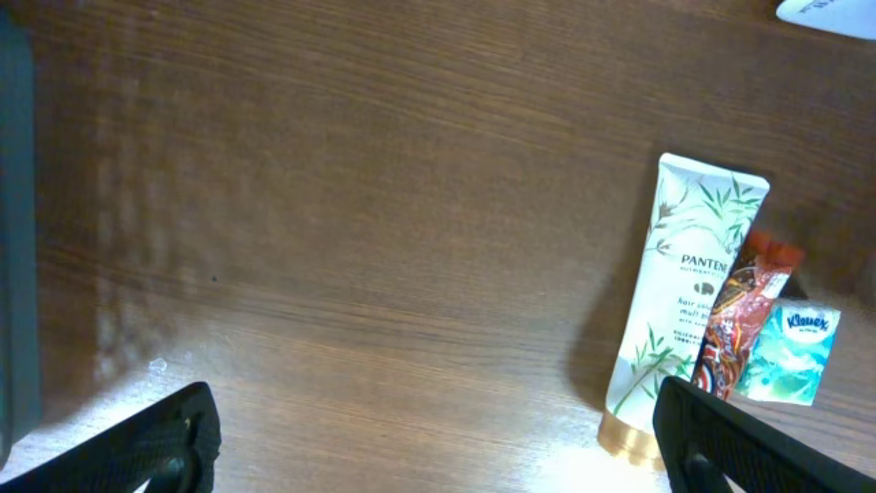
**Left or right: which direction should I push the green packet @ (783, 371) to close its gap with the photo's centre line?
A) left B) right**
A)

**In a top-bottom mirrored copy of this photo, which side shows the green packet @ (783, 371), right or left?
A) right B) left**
A)

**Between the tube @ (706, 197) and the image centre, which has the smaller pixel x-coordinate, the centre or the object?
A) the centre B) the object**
A)

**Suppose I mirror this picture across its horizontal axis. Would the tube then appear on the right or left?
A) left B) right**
B)

